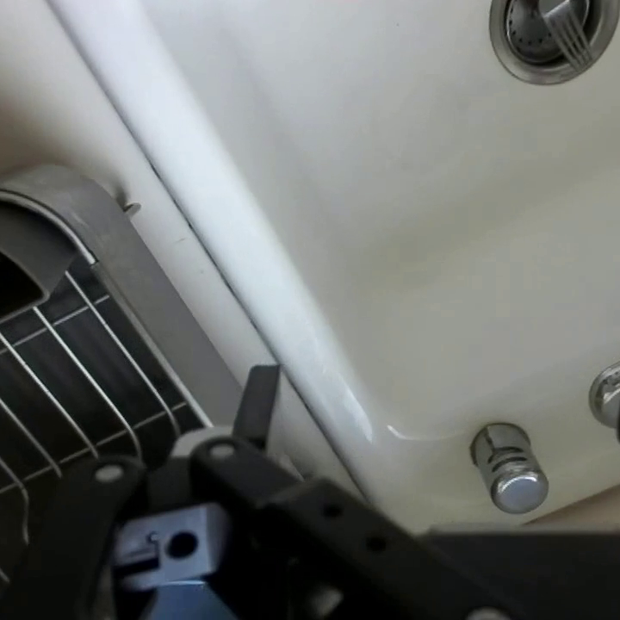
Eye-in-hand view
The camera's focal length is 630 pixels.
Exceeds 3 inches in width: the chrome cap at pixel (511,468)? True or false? false
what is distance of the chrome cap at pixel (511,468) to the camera 17 inches
